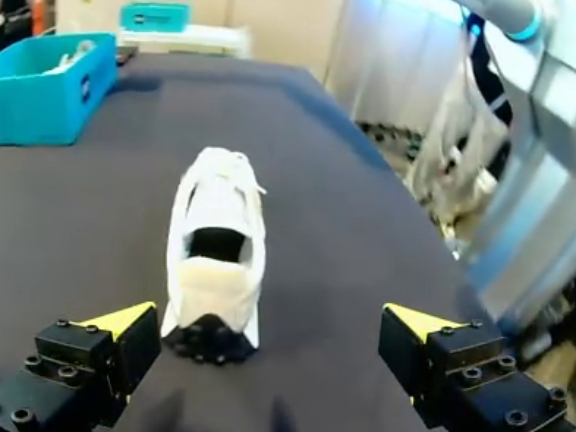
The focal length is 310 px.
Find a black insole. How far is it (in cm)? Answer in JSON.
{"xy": [220, 243], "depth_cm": 28.4}
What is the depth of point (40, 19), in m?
2.69
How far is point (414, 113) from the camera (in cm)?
257.9
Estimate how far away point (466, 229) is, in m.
1.81
